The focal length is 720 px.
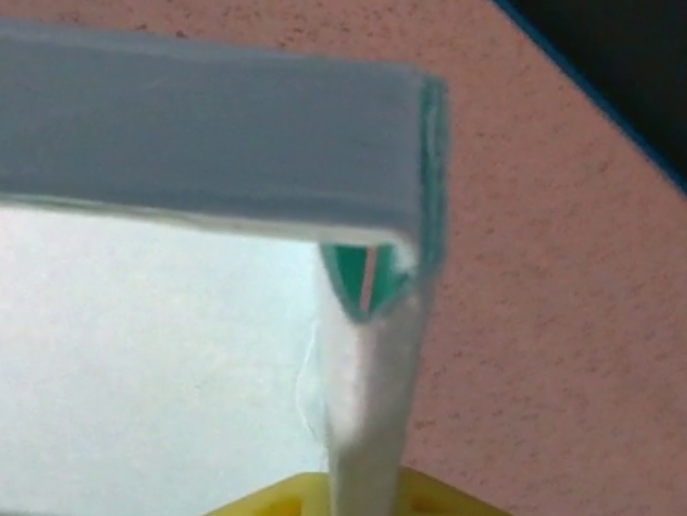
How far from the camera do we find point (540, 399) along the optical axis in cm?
38.1

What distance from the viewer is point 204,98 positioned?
0.064 metres

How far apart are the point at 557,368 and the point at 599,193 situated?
119mm

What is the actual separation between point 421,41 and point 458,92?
0.115 feet

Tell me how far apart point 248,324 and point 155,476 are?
0.051 meters

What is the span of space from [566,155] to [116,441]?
1.148 feet

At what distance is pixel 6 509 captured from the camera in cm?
17.1

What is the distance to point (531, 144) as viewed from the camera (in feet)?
1.386

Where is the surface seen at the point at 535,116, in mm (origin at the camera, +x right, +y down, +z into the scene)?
(115, -85, 430)

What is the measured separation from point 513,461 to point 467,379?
0.158 ft

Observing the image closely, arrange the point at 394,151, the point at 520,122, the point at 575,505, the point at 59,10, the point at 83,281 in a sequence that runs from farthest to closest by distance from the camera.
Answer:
the point at 520,122 → the point at 575,505 → the point at 59,10 → the point at 83,281 → the point at 394,151

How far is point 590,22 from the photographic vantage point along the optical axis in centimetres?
44.9

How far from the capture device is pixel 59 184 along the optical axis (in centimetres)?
5.5

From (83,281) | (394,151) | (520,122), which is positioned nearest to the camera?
(394,151)

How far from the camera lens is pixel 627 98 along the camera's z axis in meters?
0.477

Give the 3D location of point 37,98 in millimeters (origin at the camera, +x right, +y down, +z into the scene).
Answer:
(-26, -14, 61)

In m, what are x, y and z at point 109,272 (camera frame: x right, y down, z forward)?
(-0.043, 0.003, 0.131)

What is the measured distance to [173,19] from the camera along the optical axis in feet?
1.062

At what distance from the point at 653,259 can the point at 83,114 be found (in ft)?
1.477

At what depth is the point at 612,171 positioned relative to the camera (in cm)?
45.4

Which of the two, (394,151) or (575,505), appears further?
(575,505)

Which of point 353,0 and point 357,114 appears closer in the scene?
point 357,114
